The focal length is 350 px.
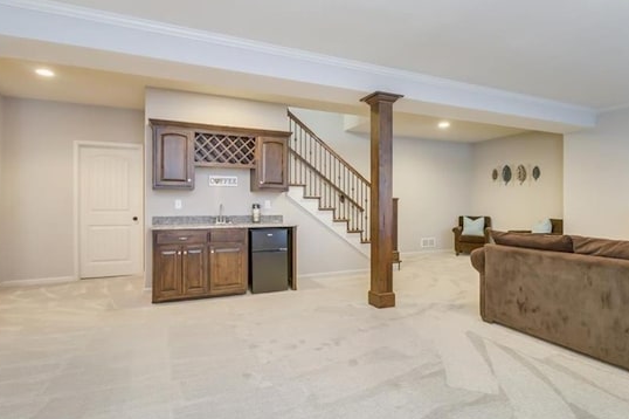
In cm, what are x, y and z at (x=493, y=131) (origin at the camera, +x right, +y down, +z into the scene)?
(381, -165, 741)

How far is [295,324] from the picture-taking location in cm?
346

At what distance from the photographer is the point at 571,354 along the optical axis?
9.05 feet

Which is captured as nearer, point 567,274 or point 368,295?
point 567,274

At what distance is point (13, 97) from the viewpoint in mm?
5039

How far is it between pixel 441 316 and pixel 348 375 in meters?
1.63

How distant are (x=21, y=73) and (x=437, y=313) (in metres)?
5.43

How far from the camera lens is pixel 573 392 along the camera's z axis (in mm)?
2201

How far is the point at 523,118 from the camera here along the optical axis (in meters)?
5.21

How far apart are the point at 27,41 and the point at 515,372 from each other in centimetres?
439

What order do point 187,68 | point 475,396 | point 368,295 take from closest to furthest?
point 475,396 < point 187,68 < point 368,295

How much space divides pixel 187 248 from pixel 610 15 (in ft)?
15.4

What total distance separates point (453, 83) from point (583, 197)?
345 centimetres

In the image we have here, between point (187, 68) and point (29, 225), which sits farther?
point (29, 225)

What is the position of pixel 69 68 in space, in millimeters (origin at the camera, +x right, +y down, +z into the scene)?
(-2732, -1574, 3952)

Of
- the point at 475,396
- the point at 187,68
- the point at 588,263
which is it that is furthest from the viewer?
the point at 187,68

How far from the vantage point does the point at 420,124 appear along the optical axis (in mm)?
6723

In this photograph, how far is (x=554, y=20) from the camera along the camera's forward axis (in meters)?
2.91

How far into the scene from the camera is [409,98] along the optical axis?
168 inches

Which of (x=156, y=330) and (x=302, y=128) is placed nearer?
(x=156, y=330)

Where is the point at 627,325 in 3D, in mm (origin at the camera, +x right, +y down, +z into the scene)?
(2164, 804, 2433)

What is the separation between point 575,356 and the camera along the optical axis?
2.72 meters

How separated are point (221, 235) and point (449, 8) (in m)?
3.40
